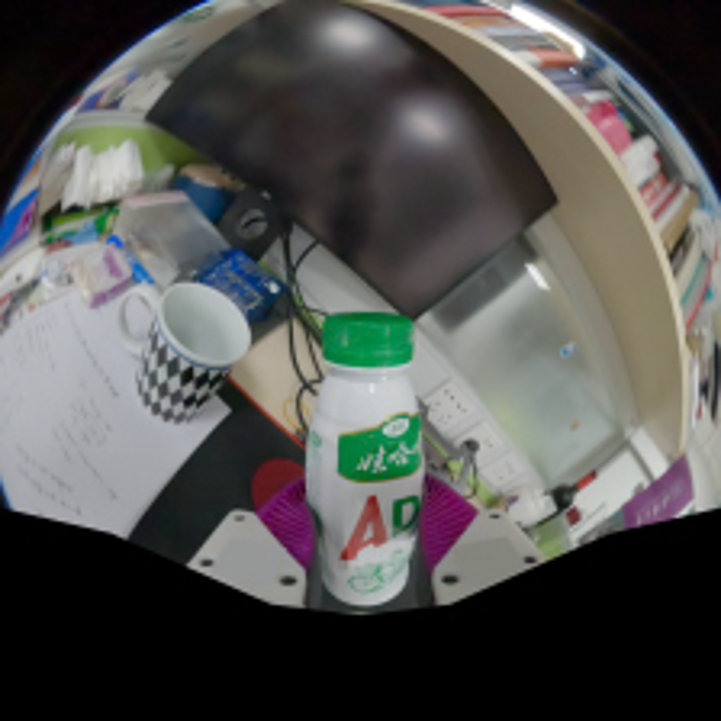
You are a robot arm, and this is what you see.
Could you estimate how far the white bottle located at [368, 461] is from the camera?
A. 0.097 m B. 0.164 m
A
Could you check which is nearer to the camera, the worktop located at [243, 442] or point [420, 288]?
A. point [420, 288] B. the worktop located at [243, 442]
B
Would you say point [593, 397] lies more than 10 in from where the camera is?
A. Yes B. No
A
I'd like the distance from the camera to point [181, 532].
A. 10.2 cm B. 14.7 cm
B
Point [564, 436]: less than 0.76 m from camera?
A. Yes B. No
A
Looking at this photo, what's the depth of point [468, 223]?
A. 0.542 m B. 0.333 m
B
